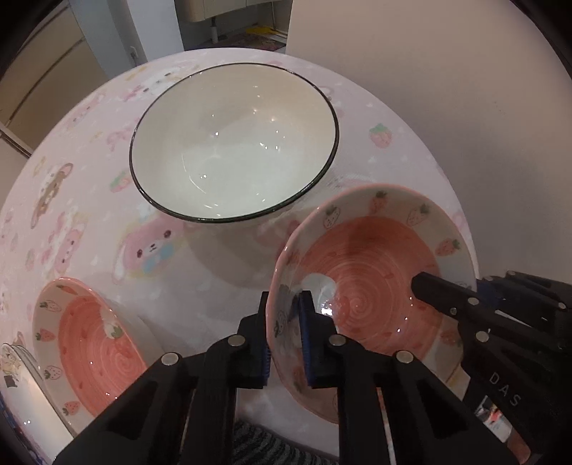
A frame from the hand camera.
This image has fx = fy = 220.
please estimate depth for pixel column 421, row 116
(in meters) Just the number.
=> 0.262
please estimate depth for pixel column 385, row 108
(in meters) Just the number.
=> 0.192
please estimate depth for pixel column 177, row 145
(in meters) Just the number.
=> 0.123
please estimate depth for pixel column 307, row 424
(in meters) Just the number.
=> 0.121
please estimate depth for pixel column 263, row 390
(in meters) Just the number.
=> 0.125
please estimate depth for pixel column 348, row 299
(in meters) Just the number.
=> 0.136
